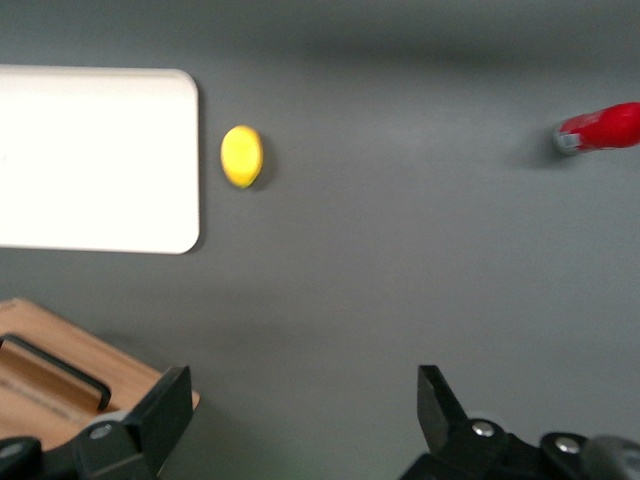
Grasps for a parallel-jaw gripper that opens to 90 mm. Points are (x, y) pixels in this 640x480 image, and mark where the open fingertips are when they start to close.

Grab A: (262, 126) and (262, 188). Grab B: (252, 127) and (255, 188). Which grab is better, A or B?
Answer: B

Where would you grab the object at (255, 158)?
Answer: [[220, 157], [270, 156]]

